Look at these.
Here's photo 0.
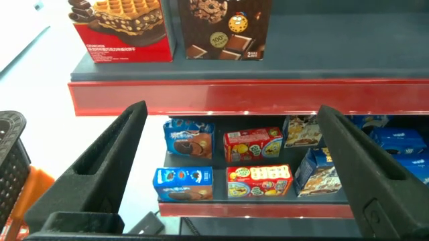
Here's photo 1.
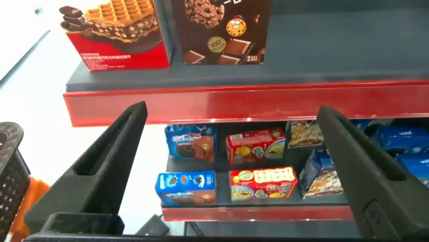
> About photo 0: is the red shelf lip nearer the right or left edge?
right
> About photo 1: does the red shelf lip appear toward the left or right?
right
